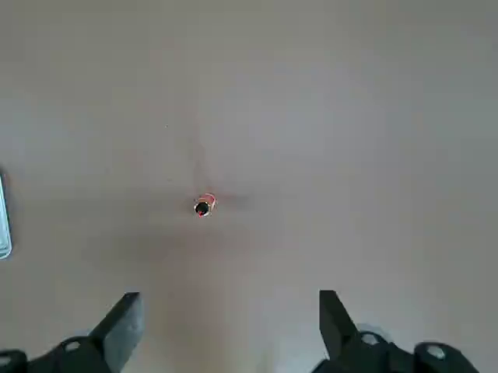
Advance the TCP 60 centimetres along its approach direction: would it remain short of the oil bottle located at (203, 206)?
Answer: no
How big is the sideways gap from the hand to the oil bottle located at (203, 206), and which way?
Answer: left 8.0 centimetres
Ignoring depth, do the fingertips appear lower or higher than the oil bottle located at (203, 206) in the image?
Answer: lower
